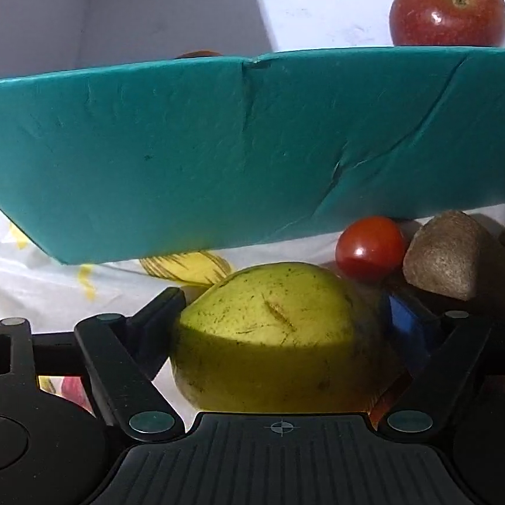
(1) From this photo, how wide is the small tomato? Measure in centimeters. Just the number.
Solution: 2.7
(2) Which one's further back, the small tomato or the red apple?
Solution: red apple
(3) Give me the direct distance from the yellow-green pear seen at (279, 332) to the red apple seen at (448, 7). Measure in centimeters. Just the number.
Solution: 17.9
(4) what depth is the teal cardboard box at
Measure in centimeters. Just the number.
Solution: 10.6
